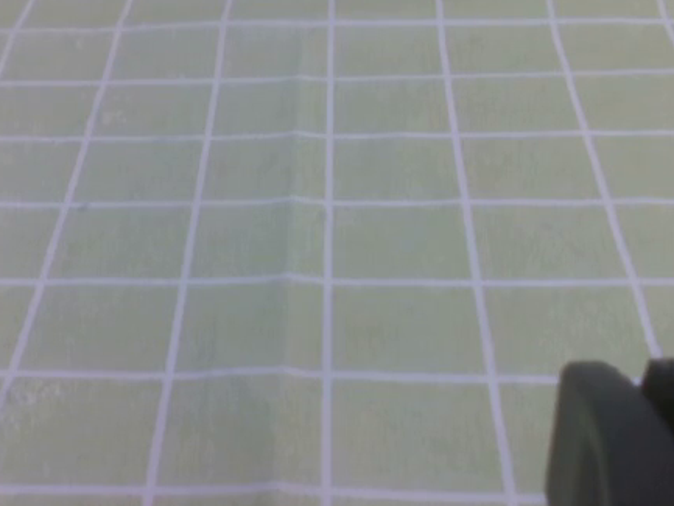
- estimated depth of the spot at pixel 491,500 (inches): 9.9
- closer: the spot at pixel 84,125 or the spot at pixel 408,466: spot at pixel 408,466
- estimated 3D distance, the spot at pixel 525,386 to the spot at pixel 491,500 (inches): 1.6
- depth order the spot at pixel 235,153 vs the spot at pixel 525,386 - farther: spot at pixel 235,153
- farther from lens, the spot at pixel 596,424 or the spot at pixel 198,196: spot at pixel 198,196
